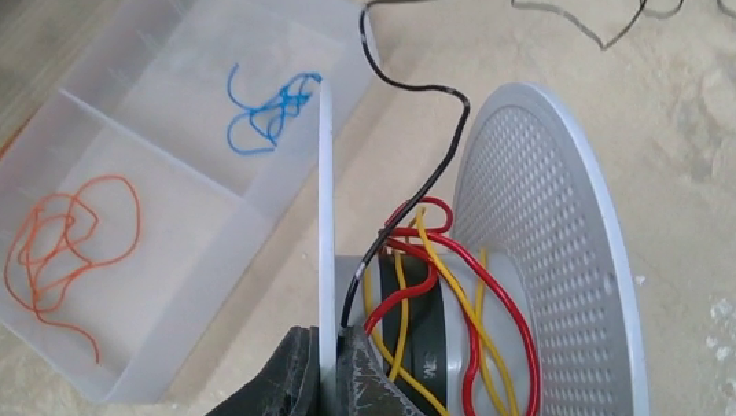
In this photo, of the spot at (500,387) and the spot at (409,67), the one closer to the camera is the spot at (500,387).
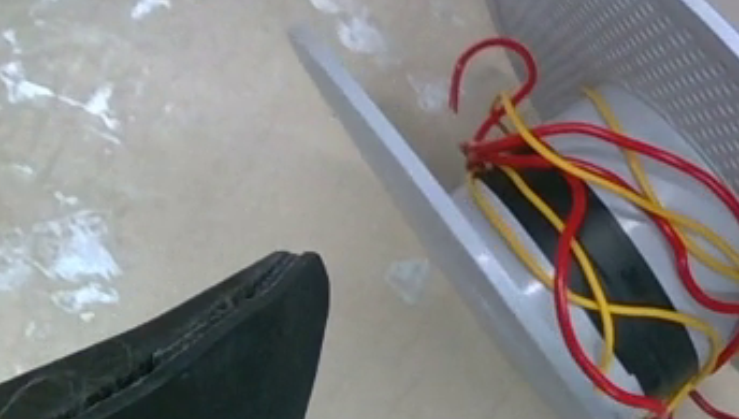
In this photo, of the spot at (510,155) and the spot at (422,117), the one closer to the camera is the spot at (510,155).
